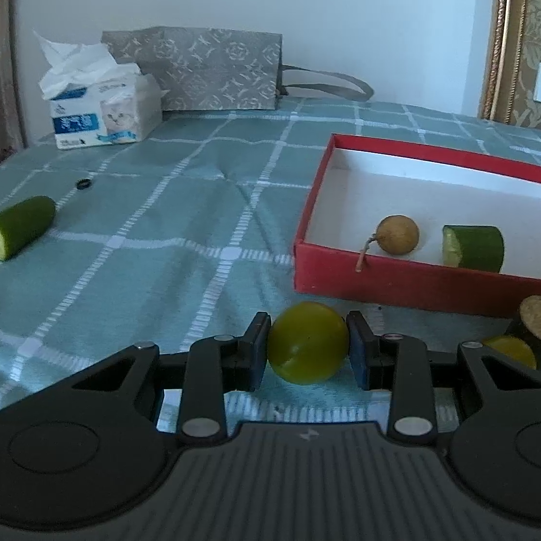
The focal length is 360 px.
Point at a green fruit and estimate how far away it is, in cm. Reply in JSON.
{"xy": [310, 336], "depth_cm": 12.9}
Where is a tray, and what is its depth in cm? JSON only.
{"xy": [366, 179], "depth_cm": 32.9}
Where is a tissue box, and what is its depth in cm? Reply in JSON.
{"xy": [111, 112], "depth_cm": 37.2}
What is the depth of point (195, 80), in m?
0.479
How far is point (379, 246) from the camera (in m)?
0.229
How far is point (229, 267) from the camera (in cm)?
21.7
